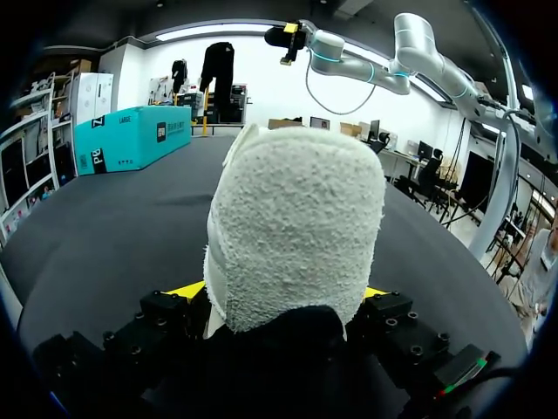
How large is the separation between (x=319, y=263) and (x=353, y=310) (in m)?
0.031

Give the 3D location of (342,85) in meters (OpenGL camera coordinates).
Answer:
(1.182, 2.324, -2.600)

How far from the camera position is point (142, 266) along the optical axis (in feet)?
0.424

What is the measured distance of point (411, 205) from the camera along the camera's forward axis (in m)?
0.353

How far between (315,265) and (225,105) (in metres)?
2.615

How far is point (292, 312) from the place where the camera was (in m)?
0.056

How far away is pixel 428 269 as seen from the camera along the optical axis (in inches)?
6.53

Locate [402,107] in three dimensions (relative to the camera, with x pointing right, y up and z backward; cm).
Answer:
(272.7, 231.3, -281.6)

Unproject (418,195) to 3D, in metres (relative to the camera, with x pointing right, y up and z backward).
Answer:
(2.724, 0.368, -2.785)

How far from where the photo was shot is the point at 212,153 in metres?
0.520

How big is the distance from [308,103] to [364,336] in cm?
335.2

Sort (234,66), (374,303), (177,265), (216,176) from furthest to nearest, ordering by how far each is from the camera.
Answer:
1. (234,66)
2. (216,176)
3. (177,265)
4. (374,303)

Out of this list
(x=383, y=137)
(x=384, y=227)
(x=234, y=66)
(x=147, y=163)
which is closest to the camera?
(x=384, y=227)

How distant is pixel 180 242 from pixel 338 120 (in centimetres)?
346.8

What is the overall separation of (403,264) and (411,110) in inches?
182.18

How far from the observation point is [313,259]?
0.053m

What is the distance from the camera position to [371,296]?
77mm

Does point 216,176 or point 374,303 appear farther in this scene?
point 216,176

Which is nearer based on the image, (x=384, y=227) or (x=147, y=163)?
(x=384, y=227)

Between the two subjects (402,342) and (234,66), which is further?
(234,66)

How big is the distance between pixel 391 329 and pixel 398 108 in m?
4.408

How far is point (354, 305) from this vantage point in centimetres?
6.2

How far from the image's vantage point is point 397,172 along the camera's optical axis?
3517mm
